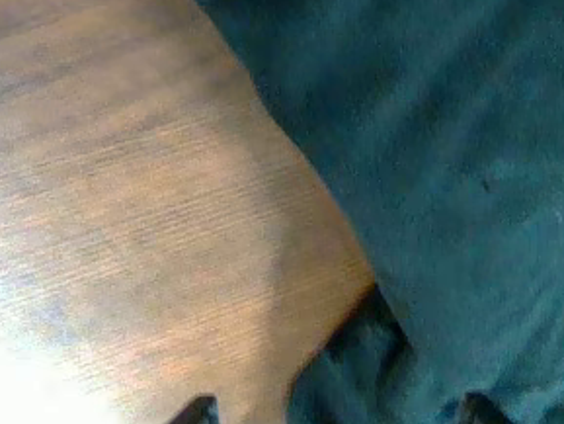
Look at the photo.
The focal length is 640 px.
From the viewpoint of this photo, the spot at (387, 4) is 4.6 inches away.
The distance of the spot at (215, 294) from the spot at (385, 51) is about 2.9 inches.
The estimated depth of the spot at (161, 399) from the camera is 6.9 inches.
